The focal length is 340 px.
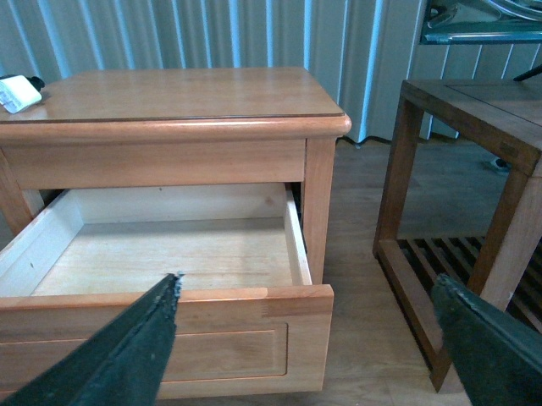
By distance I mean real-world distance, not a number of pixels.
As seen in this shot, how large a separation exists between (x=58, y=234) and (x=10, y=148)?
136 mm

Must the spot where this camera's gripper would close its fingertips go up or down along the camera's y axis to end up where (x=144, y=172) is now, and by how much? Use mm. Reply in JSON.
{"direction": "up", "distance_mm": 67}

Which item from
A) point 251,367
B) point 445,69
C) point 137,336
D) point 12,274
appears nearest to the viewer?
point 137,336

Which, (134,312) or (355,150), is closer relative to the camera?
(134,312)

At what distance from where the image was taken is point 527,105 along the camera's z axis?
20.58 inches

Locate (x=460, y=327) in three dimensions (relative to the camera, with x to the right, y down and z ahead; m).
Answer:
(0.048, 0.031, 0.085)

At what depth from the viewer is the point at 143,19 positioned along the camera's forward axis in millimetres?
1305

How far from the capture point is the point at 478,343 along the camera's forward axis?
0.078m

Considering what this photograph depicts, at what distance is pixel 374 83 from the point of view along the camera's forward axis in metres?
1.513

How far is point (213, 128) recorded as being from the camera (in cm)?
39.8

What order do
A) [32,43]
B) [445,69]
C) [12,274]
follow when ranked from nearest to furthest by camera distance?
[12,274] → [32,43] → [445,69]

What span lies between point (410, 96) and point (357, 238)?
0.459m

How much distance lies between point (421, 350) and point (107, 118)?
698 mm

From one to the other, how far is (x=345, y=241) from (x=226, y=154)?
65.6 cm

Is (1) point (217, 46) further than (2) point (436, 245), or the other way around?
(1) point (217, 46)

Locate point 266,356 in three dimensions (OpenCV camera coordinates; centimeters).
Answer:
(-0.5, 14.3, 32.0)

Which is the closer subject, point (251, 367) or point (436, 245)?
point (251, 367)

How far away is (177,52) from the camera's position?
1.375m

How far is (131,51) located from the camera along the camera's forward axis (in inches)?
53.75

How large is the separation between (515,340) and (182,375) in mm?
325

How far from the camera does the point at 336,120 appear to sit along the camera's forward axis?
1.329 feet

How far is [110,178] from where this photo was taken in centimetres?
43.2

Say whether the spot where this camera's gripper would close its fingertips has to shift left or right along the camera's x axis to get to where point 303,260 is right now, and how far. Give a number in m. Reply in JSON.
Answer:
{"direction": "right", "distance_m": 0.027}

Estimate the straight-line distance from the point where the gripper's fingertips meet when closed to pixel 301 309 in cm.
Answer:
20.1

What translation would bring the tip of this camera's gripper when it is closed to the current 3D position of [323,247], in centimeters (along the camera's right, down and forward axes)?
(7.1, 3.9, 41.3)

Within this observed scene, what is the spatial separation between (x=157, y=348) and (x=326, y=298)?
0.216m

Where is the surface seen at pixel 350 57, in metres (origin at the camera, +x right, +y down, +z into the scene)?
(0.337, -0.648, 1.445)
